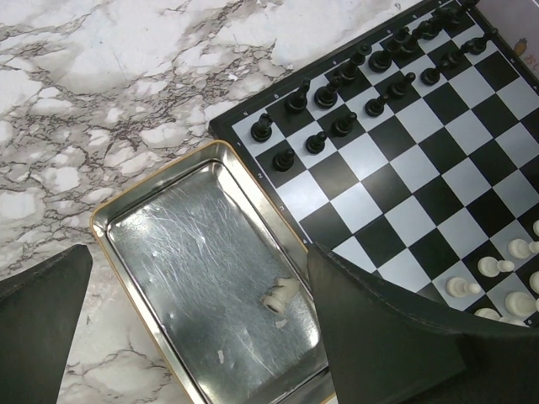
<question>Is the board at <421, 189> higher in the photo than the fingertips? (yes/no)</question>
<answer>Yes.</answer>
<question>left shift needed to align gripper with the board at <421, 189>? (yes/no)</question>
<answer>No.</answer>
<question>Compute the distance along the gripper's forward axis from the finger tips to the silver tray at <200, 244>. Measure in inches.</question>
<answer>3.3</answer>
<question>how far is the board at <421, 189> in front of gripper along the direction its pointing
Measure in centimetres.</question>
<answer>12.0</answer>
